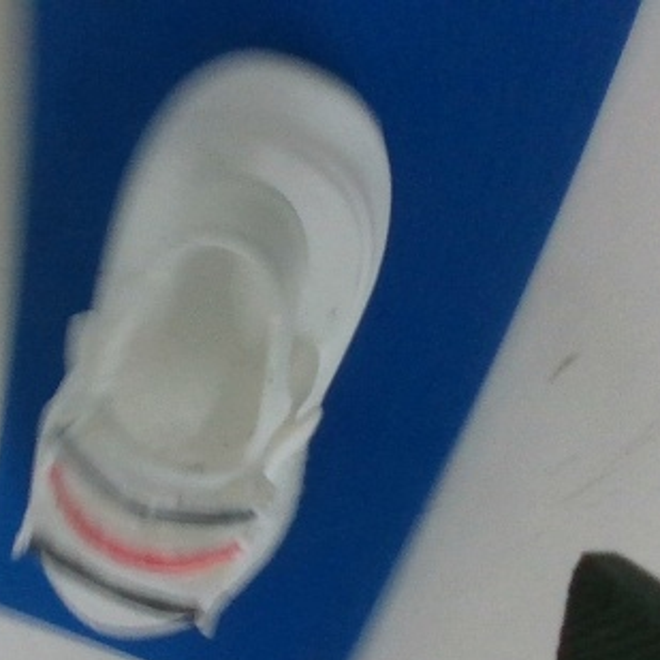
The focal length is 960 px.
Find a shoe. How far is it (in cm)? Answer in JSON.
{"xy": [216, 366], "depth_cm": 18.6}
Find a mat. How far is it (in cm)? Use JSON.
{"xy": [485, 255], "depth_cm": 17.2}
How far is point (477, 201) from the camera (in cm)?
16.8
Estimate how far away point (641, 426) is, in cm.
18.2
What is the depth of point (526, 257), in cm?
17.2
